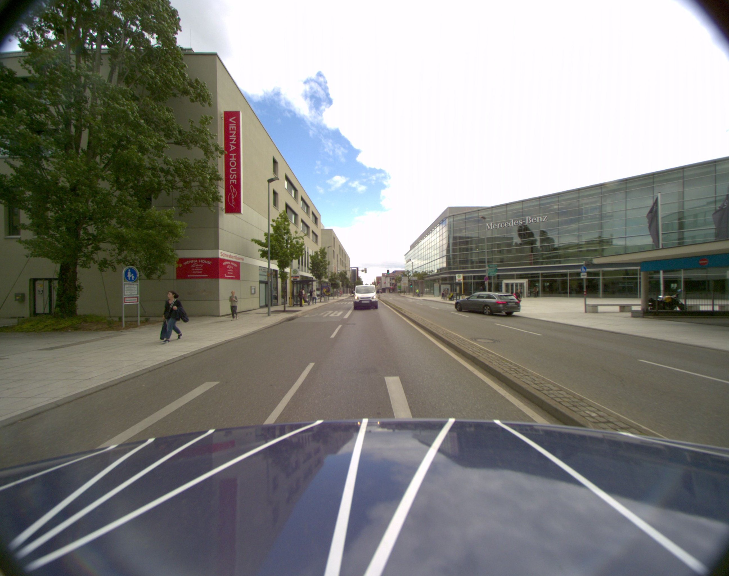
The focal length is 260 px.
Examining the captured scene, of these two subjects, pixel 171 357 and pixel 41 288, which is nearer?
pixel 171 357

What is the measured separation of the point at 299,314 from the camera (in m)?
16.7

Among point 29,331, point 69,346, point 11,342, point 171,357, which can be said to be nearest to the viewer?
point 171,357

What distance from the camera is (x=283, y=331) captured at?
1109cm

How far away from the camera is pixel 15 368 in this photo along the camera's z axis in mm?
5954

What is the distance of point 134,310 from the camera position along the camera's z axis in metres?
14.6

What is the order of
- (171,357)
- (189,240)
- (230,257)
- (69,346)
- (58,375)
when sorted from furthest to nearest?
(230,257) → (189,240) → (69,346) → (171,357) → (58,375)

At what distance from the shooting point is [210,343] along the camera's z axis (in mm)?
8476

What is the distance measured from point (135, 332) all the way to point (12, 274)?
38.8 feet

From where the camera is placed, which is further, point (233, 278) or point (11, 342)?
point (233, 278)

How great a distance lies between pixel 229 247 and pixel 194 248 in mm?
1862

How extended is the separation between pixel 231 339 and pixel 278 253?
9593 mm

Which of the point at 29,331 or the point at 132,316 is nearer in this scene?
the point at 29,331

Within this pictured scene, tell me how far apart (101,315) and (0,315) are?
18.6 ft

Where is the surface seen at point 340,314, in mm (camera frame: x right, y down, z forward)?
(-1774, 1623, 17577)

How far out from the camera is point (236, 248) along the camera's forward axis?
54.7 feet

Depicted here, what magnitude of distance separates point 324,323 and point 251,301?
26.6ft

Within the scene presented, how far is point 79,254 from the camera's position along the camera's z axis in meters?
9.74

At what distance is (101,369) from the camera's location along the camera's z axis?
18.7ft

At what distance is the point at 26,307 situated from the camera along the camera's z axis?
47.7 ft

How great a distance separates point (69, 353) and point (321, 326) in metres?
7.95

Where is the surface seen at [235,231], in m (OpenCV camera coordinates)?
(-8.40, -3.79, 16.45)

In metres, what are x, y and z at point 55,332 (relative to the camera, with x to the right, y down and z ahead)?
(-12.12, 1.60, 10.01)
